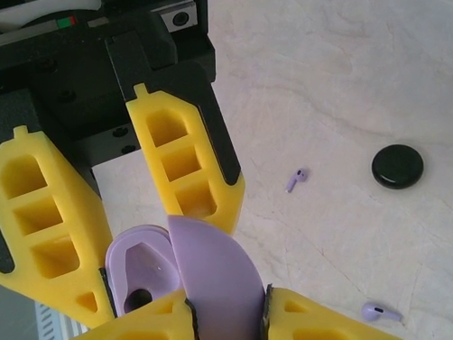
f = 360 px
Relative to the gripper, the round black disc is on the right.
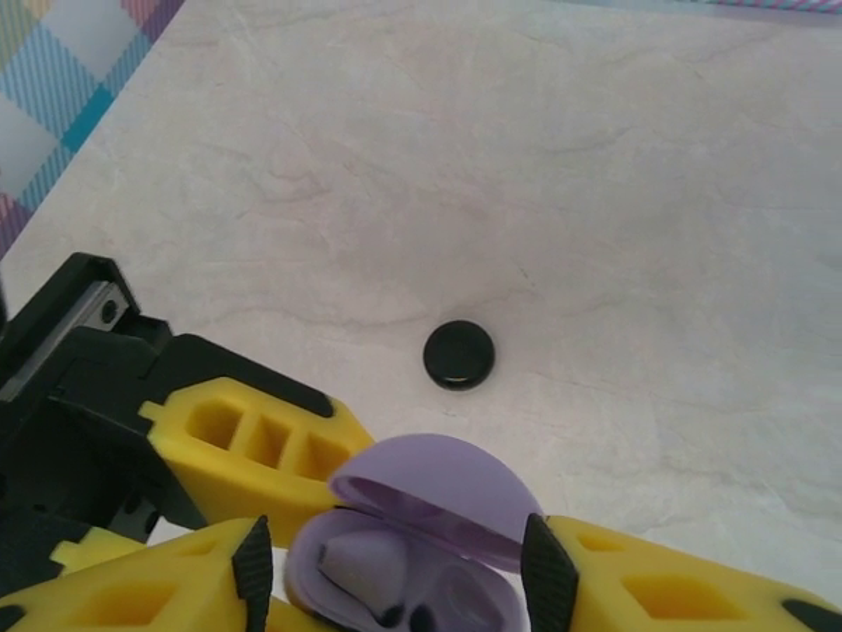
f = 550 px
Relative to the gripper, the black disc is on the right.
